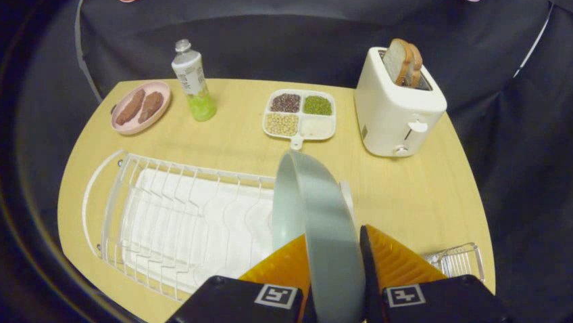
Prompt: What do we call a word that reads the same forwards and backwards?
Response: A palindrome

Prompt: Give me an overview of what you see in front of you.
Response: I'm holding a pale plate over a light wooden table, near a white dish rack. Towards the back are a pink plate with brown pieces of what looks like meat, a bottle with green contents, a divided tray of small food items and a white toaster with bread in it. Dark fabric surrounds the table.

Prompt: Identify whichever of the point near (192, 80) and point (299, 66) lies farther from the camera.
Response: point (299, 66)

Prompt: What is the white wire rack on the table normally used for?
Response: It holds washed dishes upright so they can drain and dry.

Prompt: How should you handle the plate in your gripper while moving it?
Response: Keep a firm, steady grip on its rim and move slowly so it doesn't slip or knock into anything.

